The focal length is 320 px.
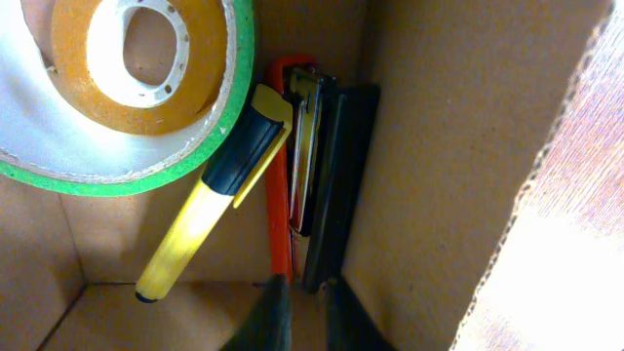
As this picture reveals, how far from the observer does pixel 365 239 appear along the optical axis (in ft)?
0.36

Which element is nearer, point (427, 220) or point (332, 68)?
point (427, 220)

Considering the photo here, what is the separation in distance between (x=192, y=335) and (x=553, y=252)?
211 mm

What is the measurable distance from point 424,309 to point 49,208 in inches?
6.31

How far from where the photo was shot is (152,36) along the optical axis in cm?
11.9

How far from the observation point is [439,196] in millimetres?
68

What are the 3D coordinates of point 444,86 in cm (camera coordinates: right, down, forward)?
(2.9, -2.0, 6.9)

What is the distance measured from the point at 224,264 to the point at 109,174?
90 mm

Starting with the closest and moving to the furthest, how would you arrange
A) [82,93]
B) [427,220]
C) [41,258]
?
[427,220] < [82,93] < [41,258]

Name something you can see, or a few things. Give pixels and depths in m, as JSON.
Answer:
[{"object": "cardboard wall", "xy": [440, 146], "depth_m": 0.069}, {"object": "yellow marker", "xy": [195, 229], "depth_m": 0.121}, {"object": "green-edged tape roll", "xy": [58, 127], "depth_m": 0.106}]

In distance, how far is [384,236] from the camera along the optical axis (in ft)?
0.31

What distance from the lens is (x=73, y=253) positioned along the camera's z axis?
157mm

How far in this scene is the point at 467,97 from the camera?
6.1 centimetres

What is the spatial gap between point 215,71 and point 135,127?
0.04 m

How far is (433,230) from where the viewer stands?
70 millimetres

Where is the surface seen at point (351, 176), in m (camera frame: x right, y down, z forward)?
(0.014, 0.000, 0.116)

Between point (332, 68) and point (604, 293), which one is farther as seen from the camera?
point (604, 293)

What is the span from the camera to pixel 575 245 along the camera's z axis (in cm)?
19.2
